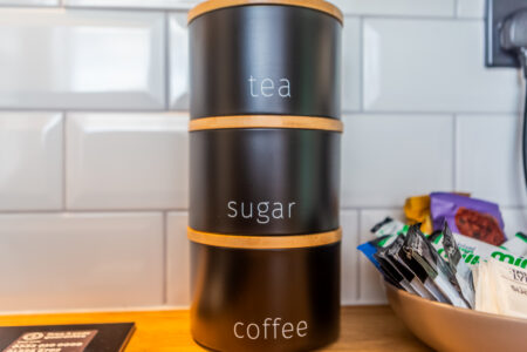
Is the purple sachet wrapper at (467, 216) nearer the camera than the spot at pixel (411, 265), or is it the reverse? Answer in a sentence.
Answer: From the camera's viewpoint, the closer of the purple sachet wrapper at (467, 216) and the spot at pixel (411, 265) is the spot at pixel (411, 265).
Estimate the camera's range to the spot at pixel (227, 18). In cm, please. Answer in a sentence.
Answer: Relative to the camera, the spot at pixel (227, 18) sits at a depth of 42.7 cm.
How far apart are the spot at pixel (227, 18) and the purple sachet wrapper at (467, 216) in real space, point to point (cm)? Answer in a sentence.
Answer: distance from the spot at pixel (227, 18) to the purple sachet wrapper at (467, 216) is roughly 23.8 cm
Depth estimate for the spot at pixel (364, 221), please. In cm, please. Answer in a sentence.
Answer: From where the picture was taken, the spot at pixel (364, 221) is about 54.9 cm away.
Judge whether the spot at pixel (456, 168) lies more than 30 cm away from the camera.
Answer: Yes
